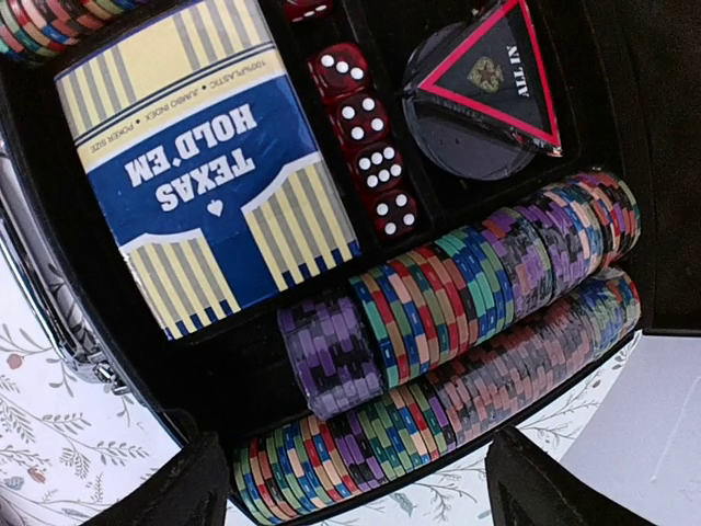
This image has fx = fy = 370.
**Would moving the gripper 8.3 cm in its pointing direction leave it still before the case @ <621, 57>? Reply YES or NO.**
NO.

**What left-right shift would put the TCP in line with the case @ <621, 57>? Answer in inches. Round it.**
right 4

